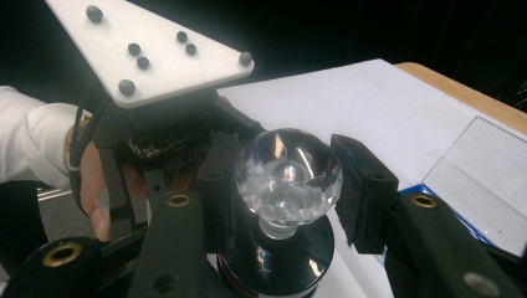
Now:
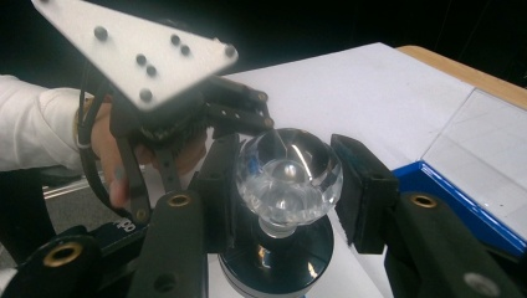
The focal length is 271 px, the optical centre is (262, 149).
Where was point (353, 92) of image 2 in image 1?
[354, 109]
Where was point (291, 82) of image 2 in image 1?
[292, 97]
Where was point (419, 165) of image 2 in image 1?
[420, 188]
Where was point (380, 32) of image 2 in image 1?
[380, 48]
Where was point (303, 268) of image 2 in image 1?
moved
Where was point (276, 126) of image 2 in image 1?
hidden
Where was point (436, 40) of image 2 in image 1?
[434, 55]
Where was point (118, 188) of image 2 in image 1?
moved
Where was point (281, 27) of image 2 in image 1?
[282, 38]
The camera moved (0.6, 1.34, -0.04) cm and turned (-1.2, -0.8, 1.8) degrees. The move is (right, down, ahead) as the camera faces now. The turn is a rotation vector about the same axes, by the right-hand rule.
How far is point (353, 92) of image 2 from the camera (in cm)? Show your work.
Match in image 1: (354, 109)
Lens distortion: small
Corrected for the turn = (354, 109) rotated by (1.2, 0.8, -1.8) degrees = (357, 100)
Shift in y = 100 − 92 = 8 px, too small to triangulate
Depth by eye ≈ 42.1 cm
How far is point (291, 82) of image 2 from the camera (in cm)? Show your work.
Match in image 1: (292, 97)
Lens distortion: small
Corrected for the turn = (292, 97) rotated by (1.2, 0.8, -1.8) degrees = (294, 90)
Shift in y = 90 − 82 = 8 px, too small to triangulate
Depth by eye ≈ 45.4 cm
